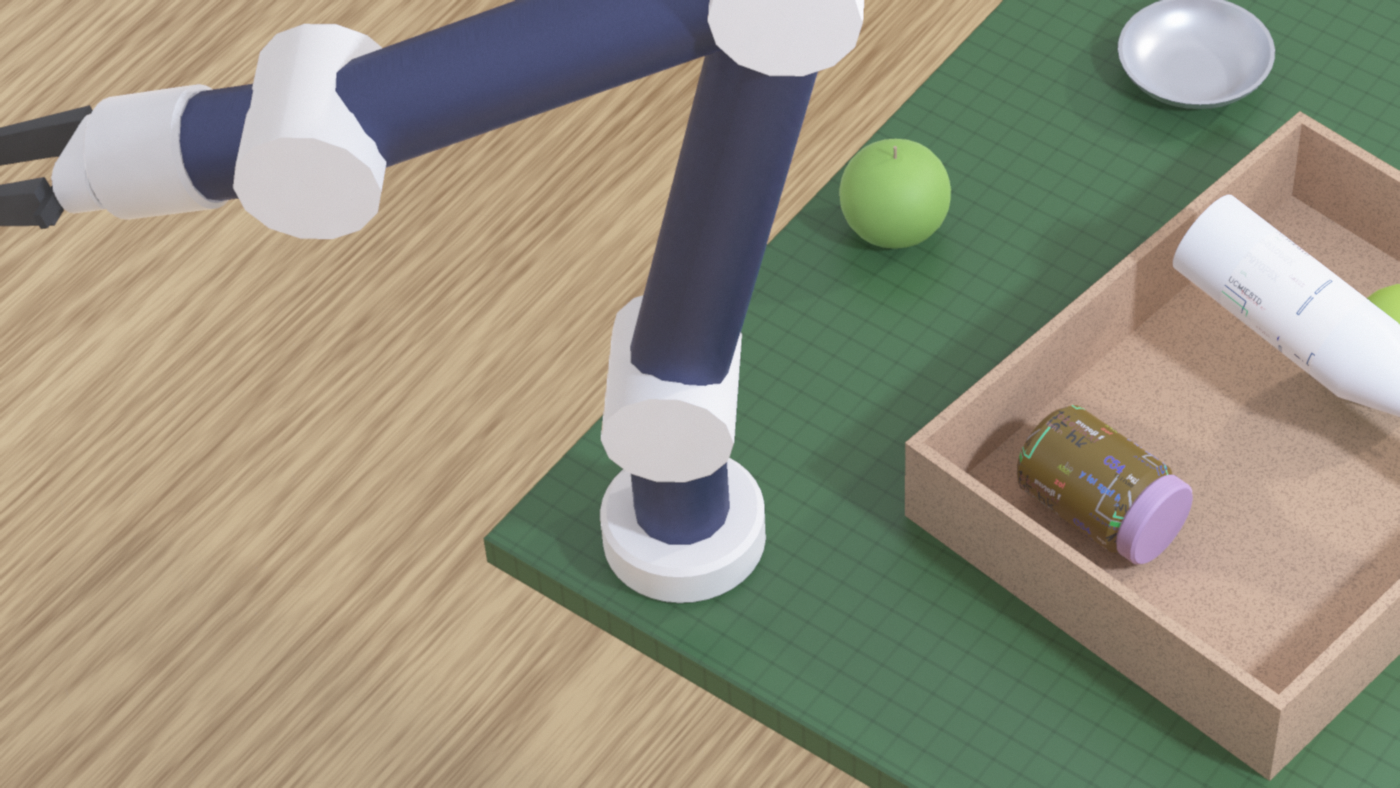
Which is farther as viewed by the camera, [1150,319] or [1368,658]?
[1150,319]

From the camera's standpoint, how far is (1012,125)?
2328 millimetres

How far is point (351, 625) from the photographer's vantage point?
9.600 feet

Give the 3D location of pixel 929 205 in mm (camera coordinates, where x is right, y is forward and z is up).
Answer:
(157, 2212, 129)

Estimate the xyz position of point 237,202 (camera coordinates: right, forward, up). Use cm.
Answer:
(-46.9, 327.5, 19.4)

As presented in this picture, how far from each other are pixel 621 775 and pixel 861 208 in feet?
2.531

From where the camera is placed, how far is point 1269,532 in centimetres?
207.8

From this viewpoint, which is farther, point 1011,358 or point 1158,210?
point 1158,210

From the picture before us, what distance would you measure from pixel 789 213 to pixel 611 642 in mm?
548

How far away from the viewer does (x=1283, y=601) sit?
204.2cm

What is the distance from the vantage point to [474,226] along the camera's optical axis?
3.239 metres

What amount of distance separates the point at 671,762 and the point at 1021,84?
76.0 cm

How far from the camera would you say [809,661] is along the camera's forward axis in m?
2.033

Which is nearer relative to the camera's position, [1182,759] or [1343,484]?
[1182,759]

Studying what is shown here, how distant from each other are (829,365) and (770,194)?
390mm

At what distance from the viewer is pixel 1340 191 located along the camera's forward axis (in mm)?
2225

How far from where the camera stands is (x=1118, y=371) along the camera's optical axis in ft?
7.122
